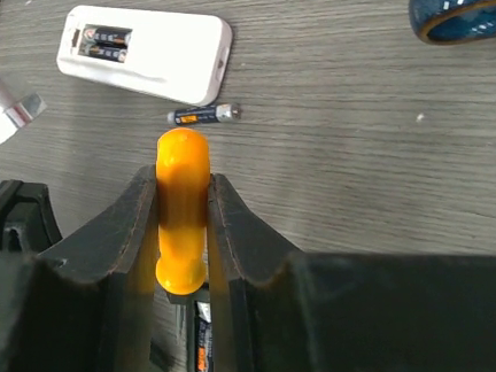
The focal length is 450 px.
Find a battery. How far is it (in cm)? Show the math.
Location: (216, 113)
Edges: (167, 117), (240, 112)
Size in the image = sqrt((240 - 167)^2 + (117 - 112)^2) = 73 px
True size ≈ 4.2 cm
Depth = focal length * true size / size in the image = 450 * 4.2 / 73 = 25.9 cm
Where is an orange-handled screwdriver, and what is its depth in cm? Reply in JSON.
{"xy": [183, 150], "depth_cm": 12.7}
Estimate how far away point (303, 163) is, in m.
0.22
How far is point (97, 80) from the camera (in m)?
0.29
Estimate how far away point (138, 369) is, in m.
0.08
